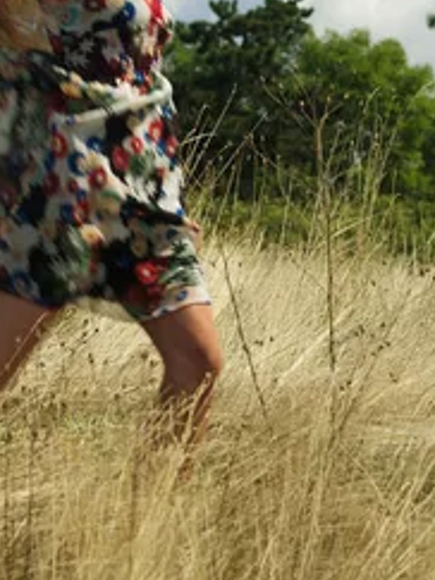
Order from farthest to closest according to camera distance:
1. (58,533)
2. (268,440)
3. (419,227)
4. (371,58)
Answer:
(371,58)
(419,227)
(268,440)
(58,533)

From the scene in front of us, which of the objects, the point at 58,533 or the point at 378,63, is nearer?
the point at 58,533

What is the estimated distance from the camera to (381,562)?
13.3 ft

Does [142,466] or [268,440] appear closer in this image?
[142,466]

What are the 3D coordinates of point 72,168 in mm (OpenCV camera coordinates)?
(-359, -303, 4240)

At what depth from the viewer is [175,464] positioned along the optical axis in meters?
4.14

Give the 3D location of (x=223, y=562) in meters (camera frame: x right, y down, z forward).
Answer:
(0.01, 0.62, 3.98)

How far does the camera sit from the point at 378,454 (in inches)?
215

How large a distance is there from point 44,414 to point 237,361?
1.45 m

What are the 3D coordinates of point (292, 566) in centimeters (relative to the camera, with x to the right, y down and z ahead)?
(18, 65, 411)

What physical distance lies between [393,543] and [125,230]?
99 centimetres

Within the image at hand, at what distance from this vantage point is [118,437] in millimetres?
5024

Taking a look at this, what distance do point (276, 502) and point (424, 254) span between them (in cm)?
634

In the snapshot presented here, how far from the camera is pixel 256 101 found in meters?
18.8

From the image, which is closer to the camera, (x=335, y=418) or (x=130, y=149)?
(x=130, y=149)

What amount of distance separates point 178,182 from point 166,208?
110 millimetres

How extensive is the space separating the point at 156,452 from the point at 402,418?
5.99 feet

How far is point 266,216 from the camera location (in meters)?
12.2

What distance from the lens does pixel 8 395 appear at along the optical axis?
5.49 m

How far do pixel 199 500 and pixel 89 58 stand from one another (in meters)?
1.13

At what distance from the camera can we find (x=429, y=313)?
7610mm

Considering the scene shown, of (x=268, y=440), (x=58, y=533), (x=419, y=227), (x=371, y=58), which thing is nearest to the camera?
(x=58, y=533)

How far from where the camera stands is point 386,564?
4.03 m
